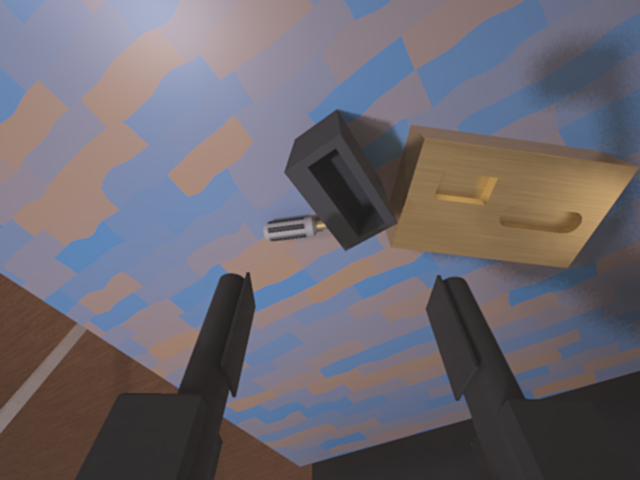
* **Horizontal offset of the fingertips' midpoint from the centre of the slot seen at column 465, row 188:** 10cm
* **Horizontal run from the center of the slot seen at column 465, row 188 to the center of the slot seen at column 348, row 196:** 9cm
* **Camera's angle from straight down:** 33°
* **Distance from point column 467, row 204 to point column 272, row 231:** 16cm
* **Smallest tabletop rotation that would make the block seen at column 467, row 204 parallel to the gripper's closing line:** 6°
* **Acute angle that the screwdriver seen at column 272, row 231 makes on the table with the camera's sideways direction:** 9°
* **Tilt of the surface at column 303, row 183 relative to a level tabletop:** 0°
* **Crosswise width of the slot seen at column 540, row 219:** 2cm
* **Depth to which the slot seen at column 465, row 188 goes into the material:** 1cm
